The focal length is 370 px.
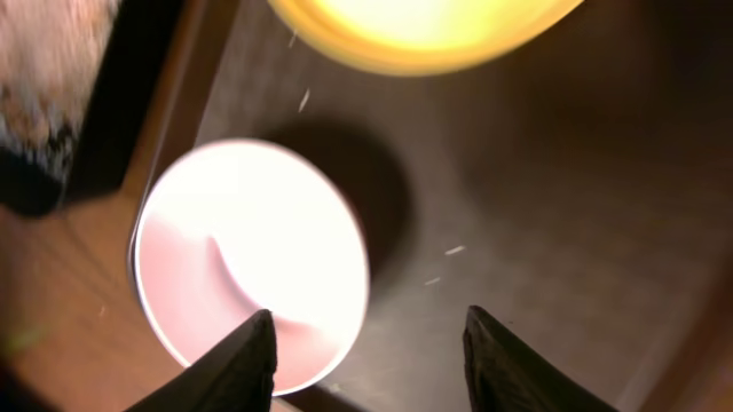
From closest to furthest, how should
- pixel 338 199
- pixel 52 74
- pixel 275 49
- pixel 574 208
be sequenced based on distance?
pixel 338 199 < pixel 574 208 < pixel 275 49 < pixel 52 74

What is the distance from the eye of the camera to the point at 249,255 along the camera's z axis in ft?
0.71

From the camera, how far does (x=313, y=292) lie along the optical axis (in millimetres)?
209

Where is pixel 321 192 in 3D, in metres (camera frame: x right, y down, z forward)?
(-0.018, -0.005, 0.159)

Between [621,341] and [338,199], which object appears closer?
[338,199]

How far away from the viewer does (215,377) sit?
0.202 ft

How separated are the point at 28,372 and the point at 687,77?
455mm

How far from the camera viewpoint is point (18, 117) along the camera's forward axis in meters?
0.25

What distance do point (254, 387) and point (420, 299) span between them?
0.13 meters

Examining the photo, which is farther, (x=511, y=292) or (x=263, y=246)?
(x=263, y=246)

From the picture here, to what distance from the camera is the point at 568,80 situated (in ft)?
0.56

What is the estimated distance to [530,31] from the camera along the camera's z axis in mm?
158

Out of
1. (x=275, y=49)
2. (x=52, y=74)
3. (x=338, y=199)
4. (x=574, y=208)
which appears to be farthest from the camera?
(x=52, y=74)

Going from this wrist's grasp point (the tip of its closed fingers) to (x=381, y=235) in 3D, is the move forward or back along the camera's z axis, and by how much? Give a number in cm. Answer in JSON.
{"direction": "forward", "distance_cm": 10.5}

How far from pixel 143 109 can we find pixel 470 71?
7.46 inches

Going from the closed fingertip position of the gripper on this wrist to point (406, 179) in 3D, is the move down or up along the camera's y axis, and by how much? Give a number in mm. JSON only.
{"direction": "up", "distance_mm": 48}

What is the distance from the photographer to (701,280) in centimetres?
16.5

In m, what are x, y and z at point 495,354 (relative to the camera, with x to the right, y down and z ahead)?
(0.026, 0.029, 0.072)

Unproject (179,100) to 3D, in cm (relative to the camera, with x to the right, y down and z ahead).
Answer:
(-10.9, -6.2, 22.0)

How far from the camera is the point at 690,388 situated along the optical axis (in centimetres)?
17.2

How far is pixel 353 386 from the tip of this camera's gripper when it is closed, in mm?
138

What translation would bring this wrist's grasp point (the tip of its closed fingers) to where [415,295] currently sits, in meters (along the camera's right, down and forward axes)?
(0.028, 0.014, 0.104)

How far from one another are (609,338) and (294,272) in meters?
0.16

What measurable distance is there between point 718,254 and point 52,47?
0.38m

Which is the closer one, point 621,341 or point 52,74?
point 621,341

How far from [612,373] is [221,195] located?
8.54 inches

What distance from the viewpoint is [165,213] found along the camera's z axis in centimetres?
18.8
